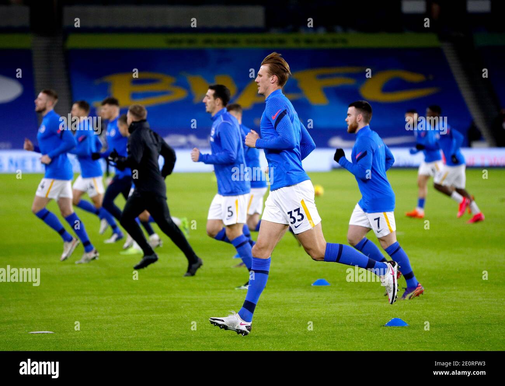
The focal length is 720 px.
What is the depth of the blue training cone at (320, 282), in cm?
924.2
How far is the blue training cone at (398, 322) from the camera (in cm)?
687.1
